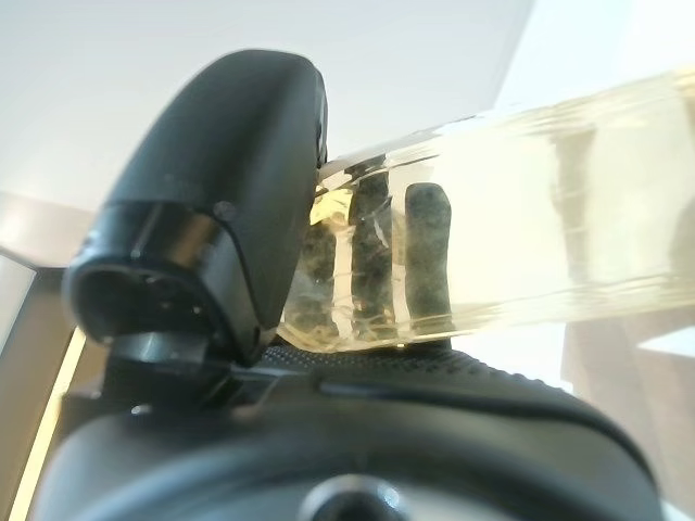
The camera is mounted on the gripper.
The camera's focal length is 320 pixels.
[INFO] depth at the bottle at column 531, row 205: 7.9 centimeters
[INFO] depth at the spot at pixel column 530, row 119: 7.7 centimeters
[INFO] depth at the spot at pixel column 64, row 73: 29.7 centimeters
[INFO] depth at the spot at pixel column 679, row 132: 7.2 centimeters
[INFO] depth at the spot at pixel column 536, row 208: 7.8 centimeters
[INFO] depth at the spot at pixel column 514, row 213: 8.0 centimeters
